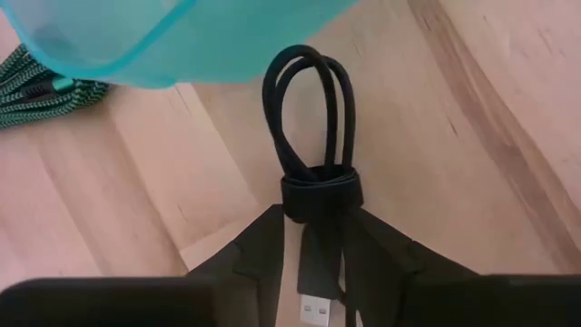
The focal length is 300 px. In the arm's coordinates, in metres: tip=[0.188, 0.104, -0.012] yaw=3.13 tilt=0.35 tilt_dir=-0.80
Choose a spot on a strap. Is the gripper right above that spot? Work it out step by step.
Strap: at (320, 193)
Spot straight below the gripper: (316, 215)
Offset right in the picture ≈ 0.003 m
Offset up in the picture ≈ 0.011 m
Picture right, in the arm's axes = (cos(yaw), sin(yaw)) = (cos(3.13), sin(3.13)) = (-1.000, 0.012)
Picture up, in the arm's axes = (-sin(yaw), cos(yaw)) = (-0.012, -1.000)
Move = offset right * picture right + offset up * picture up = 0.003 * (-1.000, 0.012) + 0.011 * (-0.012, -1.000) = (-0.003, -0.011) m
New position = tip + move = (0.188, 0.104) + (-0.003, -0.011) = (0.185, 0.093) m
Distance to move = sqrt((-0.003)^2 + (-0.011)^2) = 0.011 m
Lined up (within 0.02 m)? 0.011 < 0.02, so yes
